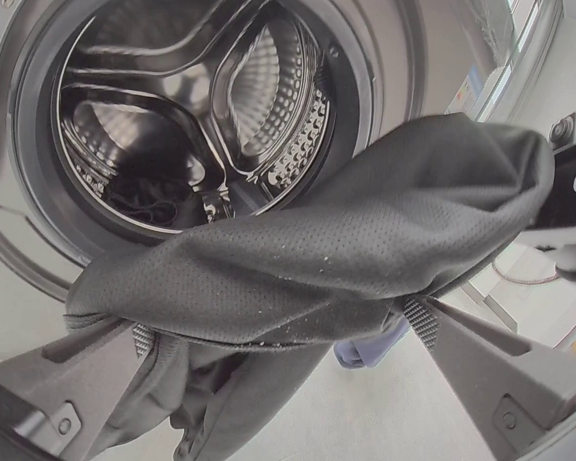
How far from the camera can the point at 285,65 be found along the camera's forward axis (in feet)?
1.404

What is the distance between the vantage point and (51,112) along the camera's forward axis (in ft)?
0.488

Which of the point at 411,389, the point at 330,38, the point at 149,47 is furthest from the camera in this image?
the point at 411,389

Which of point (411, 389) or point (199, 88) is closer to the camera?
point (199, 88)

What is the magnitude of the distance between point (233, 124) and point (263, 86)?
0.325 ft

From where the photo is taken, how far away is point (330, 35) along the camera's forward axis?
0.519ft

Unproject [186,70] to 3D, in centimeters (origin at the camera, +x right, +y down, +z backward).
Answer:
(-17.3, -26.1, -34.7)

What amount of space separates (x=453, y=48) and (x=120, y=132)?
1.763ft

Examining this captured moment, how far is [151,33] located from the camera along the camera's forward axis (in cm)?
28.9

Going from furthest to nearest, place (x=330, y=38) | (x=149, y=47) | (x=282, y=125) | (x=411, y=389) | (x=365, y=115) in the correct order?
1. (x=411, y=389)
2. (x=282, y=125)
3. (x=149, y=47)
4. (x=365, y=115)
5. (x=330, y=38)

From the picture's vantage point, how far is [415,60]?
7.79 inches

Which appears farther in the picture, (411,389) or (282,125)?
(411,389)

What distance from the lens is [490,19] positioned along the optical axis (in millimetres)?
179

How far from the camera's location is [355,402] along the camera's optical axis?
0.587 meters

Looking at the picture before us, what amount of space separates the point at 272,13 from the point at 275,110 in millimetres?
197

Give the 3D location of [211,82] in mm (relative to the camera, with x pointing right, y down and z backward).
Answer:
(-136, -254, -379)

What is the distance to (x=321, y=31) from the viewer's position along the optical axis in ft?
0.533

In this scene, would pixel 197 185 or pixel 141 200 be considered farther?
pixel 197 185

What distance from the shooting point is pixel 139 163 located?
0.452 m

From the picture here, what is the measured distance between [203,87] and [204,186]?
0.748 feet

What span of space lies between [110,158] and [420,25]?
53.8 centimetres

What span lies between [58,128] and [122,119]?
24.7 centimetres

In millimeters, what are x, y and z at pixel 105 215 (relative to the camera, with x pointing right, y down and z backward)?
(-201, -9, -243)
